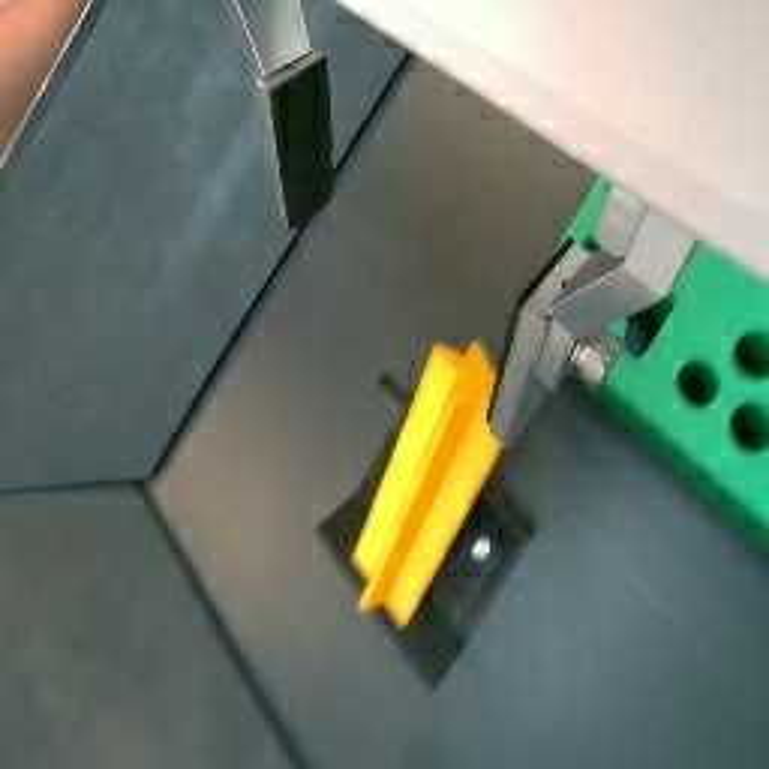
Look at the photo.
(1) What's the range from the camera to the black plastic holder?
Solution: 341 millimeters.
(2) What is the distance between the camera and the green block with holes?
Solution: 287 millimeters.
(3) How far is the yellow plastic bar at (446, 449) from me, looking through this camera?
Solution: 255 millimeters.
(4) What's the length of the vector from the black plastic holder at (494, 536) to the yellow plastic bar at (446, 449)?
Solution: 113 millimeters.
